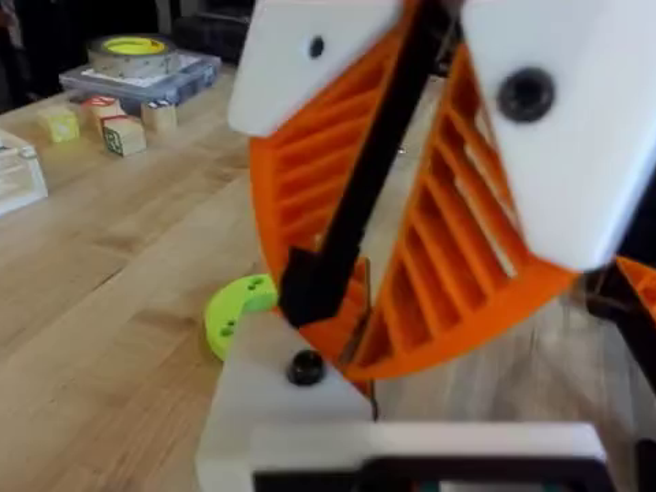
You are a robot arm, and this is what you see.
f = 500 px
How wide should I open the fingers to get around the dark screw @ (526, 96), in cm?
1.2 centimeters.
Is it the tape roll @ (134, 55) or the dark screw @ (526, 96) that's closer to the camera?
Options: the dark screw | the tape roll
the dark screw
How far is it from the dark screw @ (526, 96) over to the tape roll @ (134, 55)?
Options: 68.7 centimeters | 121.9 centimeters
68.7 centimeters
